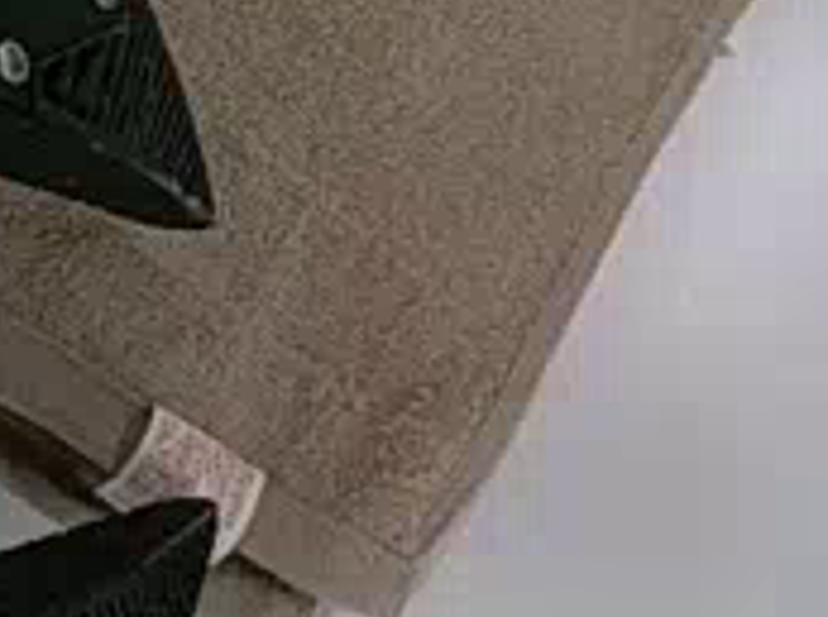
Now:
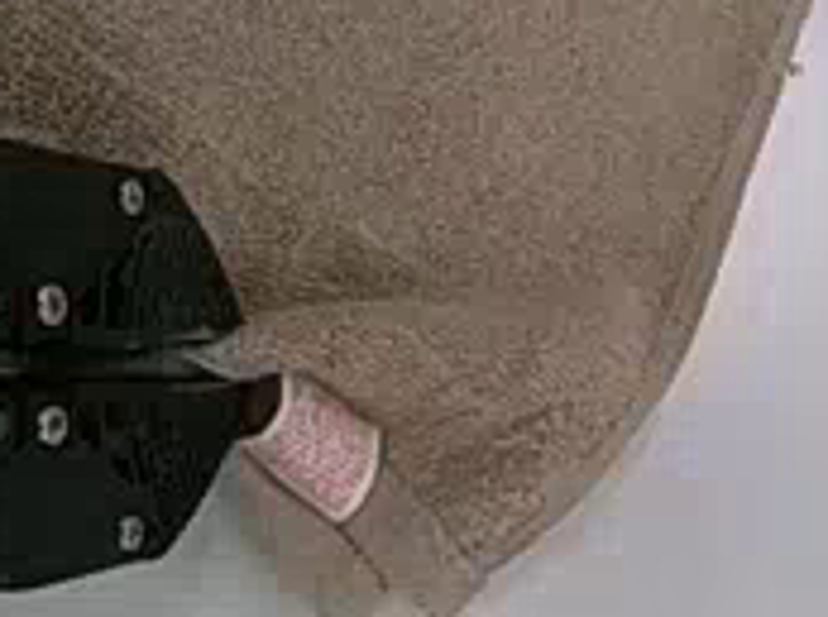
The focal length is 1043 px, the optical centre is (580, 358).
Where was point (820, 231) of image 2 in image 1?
[767, 252]
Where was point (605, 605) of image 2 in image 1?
[507, 601]
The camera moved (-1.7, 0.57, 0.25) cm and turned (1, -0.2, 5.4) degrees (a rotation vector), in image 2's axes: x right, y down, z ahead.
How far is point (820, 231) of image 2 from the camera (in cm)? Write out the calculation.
Match in image 1: (767, 252)
Lens distortion: small
Without the rotation = (767, 252) rotated by (-1, 0.2, -5.4) degrees = (760, 253)
Parallax in x = 760 - 820 = -60 px
Pixels from centre = 760 - 580 = 180 px
Depth = (focal length * move right - pixels from centre * move ahead) / parallax = (1043 * (-1.7) - 180 * 0.25) / (-60) = (-1773.1 - 45) / (-60) = -1818.1 / (-60) = 30.3 cm
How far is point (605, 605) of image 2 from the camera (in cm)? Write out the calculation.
Match in image 1: (507, 601)
Lens distortion: small
Without the rotation = (507, 601) rotated by (-1, 0.2, -5.4) degrees = (534, 626)
Parallax in x = 534 - 605 = -71 px
Pixels from centre = 534 - 580 = -46 px
Depth = (focal length * move right - pixels from centre * move ahead) / parallax = (1043 * (-1.7) - (-46) * 0.25) / (-71) = (-1773.1 - (-11.5)) / (-71) = -1761.6 / (-71) = 24.8 cm
